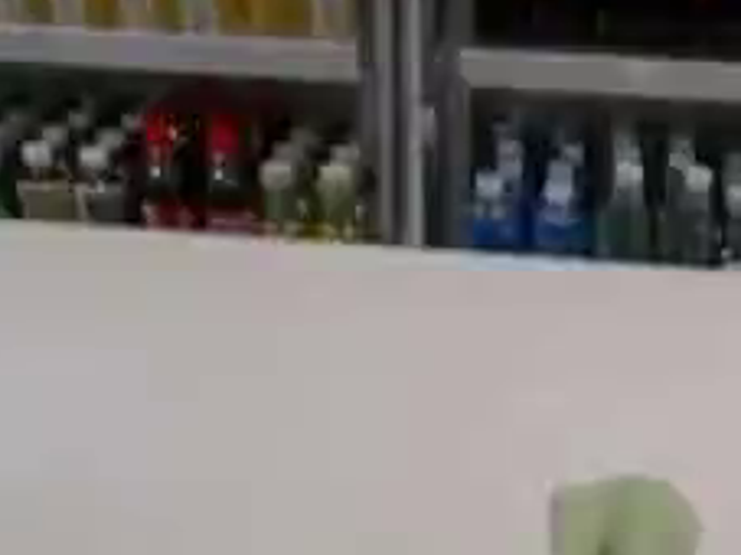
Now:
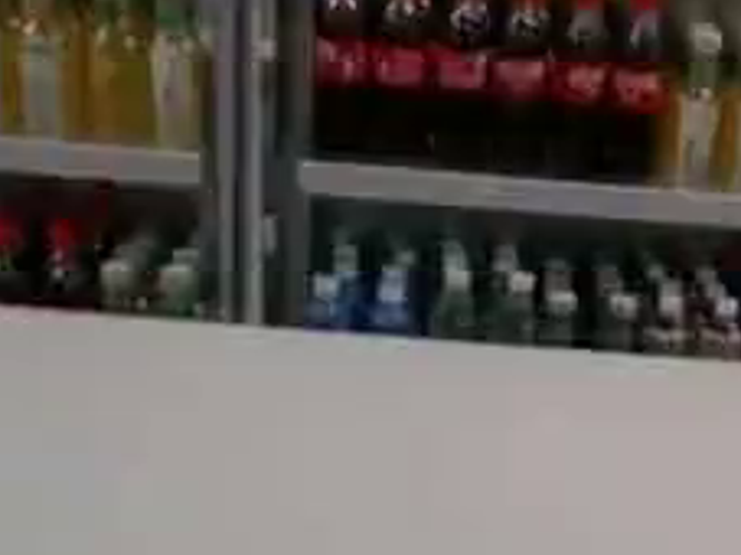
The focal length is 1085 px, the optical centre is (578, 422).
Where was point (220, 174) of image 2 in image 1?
[378, 66]
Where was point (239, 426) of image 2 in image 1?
[393, 372]
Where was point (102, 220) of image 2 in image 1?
[259, 119]
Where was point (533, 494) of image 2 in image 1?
[740, 463]
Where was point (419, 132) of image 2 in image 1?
[588, 13]
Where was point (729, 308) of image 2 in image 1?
out of view
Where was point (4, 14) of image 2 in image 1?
out of view
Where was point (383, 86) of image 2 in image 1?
out of view
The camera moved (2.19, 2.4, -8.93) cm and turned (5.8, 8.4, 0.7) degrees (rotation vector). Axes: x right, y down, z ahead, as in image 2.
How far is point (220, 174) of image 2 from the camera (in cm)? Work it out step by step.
Match in image 1: (378, 66)
Lens distortion: small
Without the rotation = (378, 66) rotated by (-5.8, -8.4, -0.7) degrees = (212, 177)
Shift in x = 212 − 220 = -8 px, too small to triangulate
Depth ≈ 120.6 cm
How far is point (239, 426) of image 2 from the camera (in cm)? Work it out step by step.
Match in image 1: (393, 372)
Lens distortion: small
Without the rotation = (393, 372) rotated by (-5.8, -8.4, -0.7) degrees = (224, 486)
Shift in y = 486 − 426 = 60 px
Pixels from centre = 486 − 422 = 64 px
Depth = (focal length × move down − pixels from centre × move ahead) / shift = (1085 × 2.4 − 64 × (-8.93)) / 60 = (2604 − (-571.52)) / 60 = 3175.52 / 60 = 52.9 cm
